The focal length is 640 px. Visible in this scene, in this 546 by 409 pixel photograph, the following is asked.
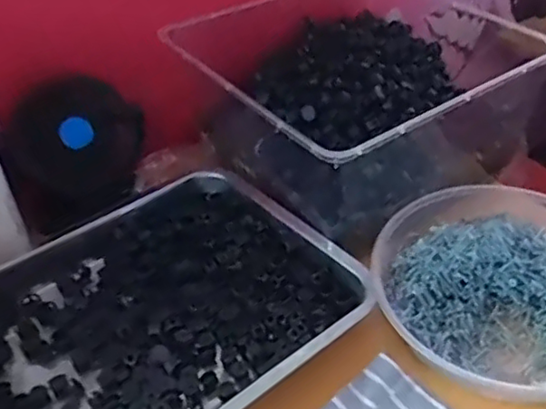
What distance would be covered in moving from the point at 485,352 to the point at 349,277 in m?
0.13

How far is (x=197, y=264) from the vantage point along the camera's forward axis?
57.6 centimetres

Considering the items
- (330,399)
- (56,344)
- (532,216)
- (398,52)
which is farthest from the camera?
(398,52)

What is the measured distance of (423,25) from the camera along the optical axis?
0.91 meters

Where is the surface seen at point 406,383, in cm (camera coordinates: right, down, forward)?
(10.1, 13.6, 47.8)

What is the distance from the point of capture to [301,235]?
1.893ft

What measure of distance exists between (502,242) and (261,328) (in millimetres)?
211

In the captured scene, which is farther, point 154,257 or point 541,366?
point 154,257

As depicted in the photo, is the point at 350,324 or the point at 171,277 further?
the point at 171,277

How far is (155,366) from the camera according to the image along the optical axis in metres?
0.50

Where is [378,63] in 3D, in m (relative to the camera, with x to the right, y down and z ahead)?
(0.114, -0.152, 0.684)

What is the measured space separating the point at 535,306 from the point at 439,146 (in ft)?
0.66

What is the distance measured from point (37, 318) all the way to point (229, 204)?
193mm

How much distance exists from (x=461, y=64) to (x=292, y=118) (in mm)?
473

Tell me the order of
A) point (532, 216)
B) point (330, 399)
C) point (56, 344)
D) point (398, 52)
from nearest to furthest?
point (330, 399)
point (56, 344)
point (532, 216)
point (398, 52)

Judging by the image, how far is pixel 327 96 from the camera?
63.2cm

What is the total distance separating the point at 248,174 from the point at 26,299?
0.746 feet

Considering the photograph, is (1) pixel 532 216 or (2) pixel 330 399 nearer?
(2) pixel 330 399

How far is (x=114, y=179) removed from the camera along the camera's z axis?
25.27 inches

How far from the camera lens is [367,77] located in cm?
64.8

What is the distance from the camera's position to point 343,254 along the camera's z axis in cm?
54.4

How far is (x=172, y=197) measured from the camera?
25.60 inches

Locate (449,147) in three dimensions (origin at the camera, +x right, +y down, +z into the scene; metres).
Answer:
(0.184, -0.060, 0.654)
